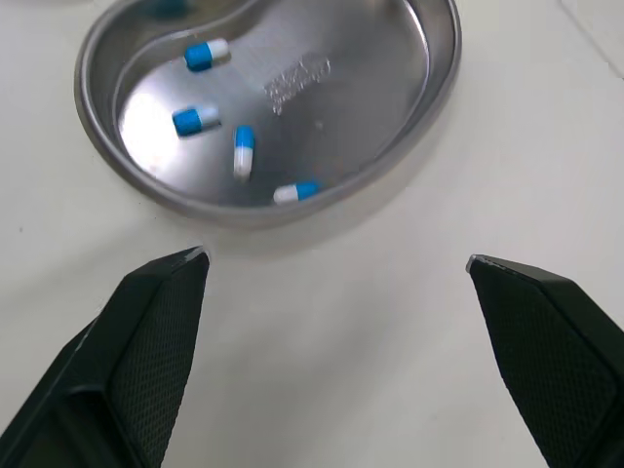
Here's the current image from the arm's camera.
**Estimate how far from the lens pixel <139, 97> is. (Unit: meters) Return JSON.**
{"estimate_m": 0.160}

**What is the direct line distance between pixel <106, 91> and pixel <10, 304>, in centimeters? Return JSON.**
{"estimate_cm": 8.8}

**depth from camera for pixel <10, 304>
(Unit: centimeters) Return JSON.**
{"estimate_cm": 13.4}

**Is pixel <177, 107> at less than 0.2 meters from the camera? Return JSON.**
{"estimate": true}

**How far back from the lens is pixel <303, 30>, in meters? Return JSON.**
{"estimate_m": 0.184}

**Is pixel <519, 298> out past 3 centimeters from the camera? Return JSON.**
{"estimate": true}

